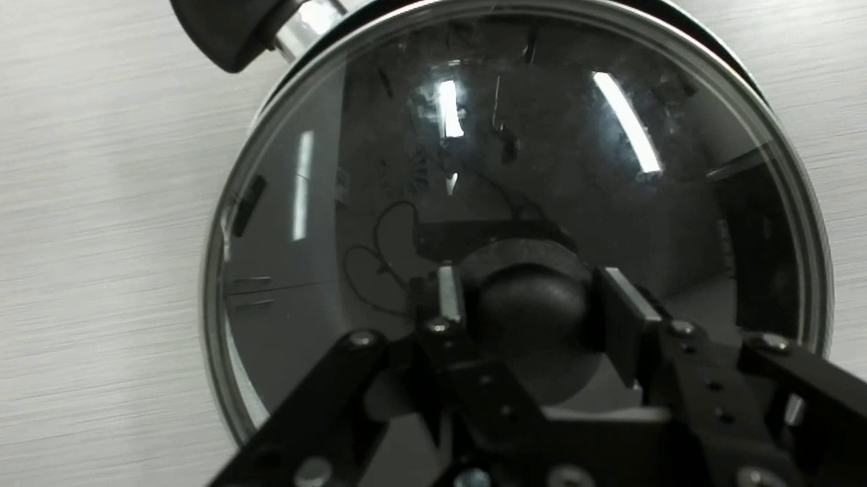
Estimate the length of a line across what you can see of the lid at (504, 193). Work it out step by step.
Physical size ≈ 22.7 cm
Edges: (211, 238), (791, 151)
Size in the image = √((791 - 211)² + (238 - 151)²) = 586 px
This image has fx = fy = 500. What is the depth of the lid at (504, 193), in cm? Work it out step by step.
Depth = focal length · physical size / size in the image = 500 · 22.7 / 586 = 19.4 cm
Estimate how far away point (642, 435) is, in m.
0.094
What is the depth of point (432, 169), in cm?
19.3
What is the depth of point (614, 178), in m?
0.190
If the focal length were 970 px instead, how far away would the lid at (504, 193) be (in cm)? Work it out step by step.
Depth = focal length · physical size / size in the image = 970 · 22.7 / 586 = 37.6 cm
